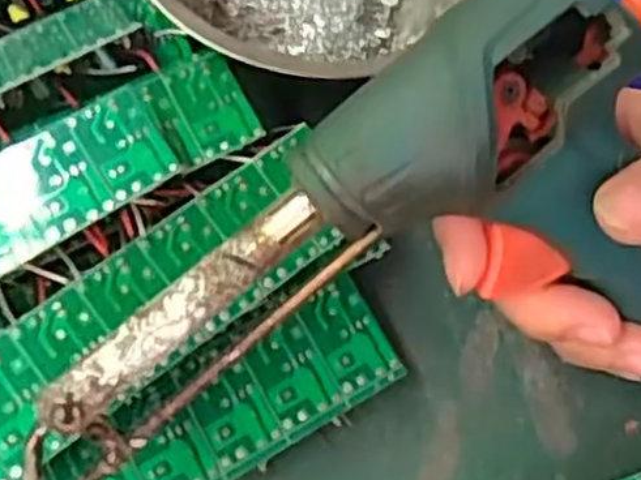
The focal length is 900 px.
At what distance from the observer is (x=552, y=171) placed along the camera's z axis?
228 millimetres

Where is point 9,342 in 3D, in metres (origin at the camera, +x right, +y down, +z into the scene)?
(-0.084, 0.027, 0.268)

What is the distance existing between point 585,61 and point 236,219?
0.374 ft

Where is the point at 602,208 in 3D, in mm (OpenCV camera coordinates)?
(71, -8, 221)

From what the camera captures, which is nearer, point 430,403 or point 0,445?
point 0,445

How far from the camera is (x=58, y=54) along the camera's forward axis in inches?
11.51

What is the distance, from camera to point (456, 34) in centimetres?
21.3

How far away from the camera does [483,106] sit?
208 millimetres

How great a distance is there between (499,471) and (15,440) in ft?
0.460

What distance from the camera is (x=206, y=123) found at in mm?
293

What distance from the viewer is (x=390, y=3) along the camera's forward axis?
1.176 ft

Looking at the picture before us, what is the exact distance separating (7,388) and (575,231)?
161 millimetres

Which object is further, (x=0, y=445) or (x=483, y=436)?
(x=483, y=436)

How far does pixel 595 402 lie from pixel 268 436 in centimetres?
10.5

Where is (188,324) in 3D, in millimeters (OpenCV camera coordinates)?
(-31, 20, 230)

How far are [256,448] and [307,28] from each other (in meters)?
0.158

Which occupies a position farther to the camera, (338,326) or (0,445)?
(338,326)

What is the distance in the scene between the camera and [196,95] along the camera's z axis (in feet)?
0.974

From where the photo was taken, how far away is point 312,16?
348mm

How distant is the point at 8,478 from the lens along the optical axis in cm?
26.2
